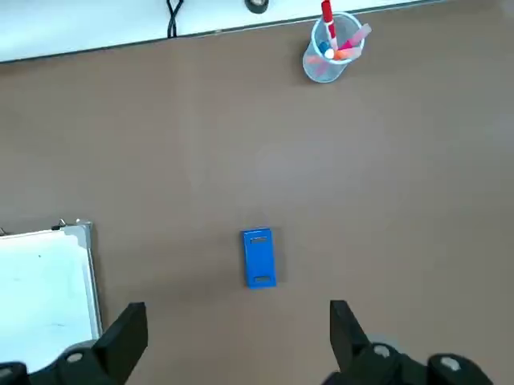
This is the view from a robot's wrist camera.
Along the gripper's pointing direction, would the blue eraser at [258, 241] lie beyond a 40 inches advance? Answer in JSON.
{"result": false}
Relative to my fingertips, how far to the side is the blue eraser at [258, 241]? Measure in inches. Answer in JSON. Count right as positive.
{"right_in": 0.3}
